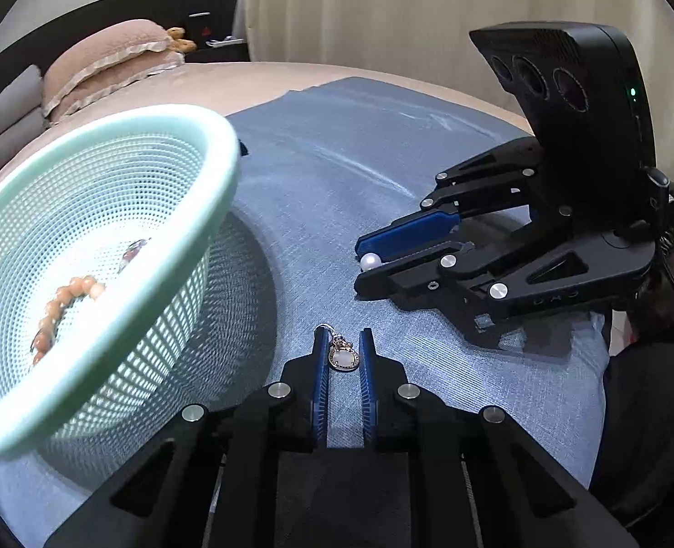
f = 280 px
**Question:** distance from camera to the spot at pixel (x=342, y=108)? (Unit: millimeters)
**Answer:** Approximately 316 mm

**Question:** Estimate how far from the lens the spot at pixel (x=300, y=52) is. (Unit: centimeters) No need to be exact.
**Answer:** Approximately 108 cm

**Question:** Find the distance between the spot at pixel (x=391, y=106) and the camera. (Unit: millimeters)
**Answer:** Approximately 336 mm

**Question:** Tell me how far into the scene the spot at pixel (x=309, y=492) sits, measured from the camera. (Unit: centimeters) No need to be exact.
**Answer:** Approximately 8 cm

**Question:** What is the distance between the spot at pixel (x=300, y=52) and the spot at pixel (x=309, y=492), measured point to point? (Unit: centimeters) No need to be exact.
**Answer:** Approximately 157 cm

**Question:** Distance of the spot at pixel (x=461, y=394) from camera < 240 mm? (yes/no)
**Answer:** Yes

